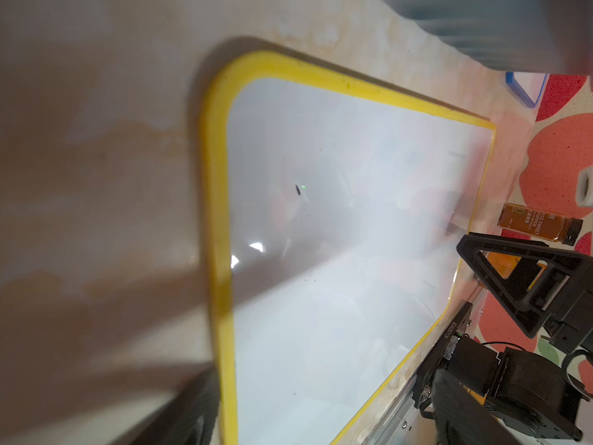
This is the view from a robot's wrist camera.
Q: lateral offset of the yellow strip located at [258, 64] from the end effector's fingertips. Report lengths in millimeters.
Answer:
Left: 18 millimeters
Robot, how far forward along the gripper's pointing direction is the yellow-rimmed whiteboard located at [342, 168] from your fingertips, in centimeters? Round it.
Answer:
Approximately 4 centimeters
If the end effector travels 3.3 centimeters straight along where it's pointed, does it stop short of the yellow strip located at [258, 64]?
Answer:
No
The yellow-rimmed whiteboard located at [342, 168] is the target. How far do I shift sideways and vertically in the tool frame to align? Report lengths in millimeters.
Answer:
Right: 6 millimeters, then up: 62 millimeters
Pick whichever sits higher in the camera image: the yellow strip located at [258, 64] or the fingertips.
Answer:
The yellow strip located at [258, 64]
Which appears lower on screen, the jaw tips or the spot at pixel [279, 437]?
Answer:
The spot at pixel [279, 437]
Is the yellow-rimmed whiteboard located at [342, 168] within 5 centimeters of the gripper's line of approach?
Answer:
No
